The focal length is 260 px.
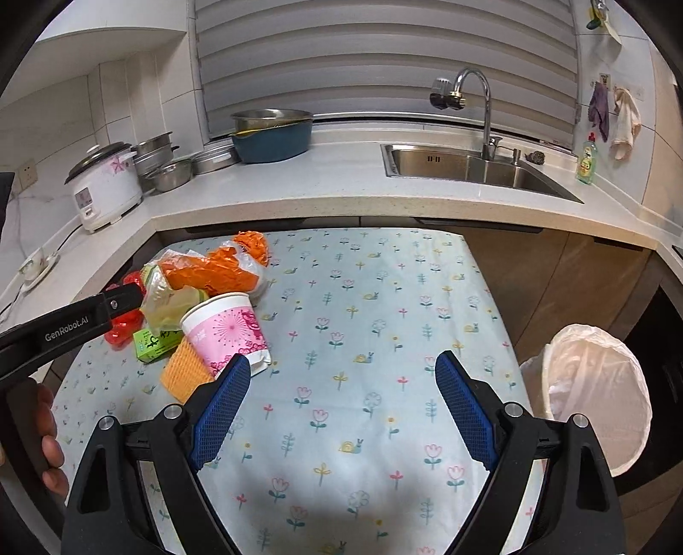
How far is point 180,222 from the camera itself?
1.680ft

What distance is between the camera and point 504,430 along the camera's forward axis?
0.065 m

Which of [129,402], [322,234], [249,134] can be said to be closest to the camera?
[129,402]

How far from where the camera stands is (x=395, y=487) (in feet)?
0.554

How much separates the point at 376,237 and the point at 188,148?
1015 mm

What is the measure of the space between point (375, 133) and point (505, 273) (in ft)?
2.201

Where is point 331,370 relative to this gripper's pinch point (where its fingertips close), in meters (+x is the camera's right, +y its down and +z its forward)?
(-0.013, 0.051, 0.137)

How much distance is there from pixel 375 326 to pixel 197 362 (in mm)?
216

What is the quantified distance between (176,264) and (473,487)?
14.96 inches

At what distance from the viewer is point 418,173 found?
858 mm

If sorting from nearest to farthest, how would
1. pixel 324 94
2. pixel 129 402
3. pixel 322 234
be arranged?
pixel 129 402
pixel 322 234
pixel 324 94

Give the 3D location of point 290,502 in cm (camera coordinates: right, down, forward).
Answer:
(-4.3, 17.9, 16.2)

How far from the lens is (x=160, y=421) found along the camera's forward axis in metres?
0.064

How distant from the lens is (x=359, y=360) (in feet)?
0.899

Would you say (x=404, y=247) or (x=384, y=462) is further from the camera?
(x=404, y=247)

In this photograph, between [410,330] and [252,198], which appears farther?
[252,198]

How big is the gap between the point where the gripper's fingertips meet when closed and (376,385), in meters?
0.138

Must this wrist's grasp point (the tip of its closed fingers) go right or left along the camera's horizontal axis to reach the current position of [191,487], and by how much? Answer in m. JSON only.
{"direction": "left", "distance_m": 0.040}

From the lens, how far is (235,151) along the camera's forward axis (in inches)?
30.10

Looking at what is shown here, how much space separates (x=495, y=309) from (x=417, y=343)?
129 millimetres

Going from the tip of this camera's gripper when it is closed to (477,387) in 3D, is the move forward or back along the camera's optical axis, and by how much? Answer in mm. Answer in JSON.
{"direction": "back", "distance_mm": 45}

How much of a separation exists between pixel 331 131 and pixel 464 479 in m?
1.031

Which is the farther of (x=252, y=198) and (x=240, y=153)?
(x=240, y=153)

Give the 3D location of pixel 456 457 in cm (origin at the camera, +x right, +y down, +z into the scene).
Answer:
(9.8, 14.9, 18.1)

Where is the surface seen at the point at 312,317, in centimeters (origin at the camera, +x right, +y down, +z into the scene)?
(-3.8, 3.8, 32.7)

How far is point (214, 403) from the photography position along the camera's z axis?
0.078 m

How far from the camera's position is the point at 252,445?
8.04 inches
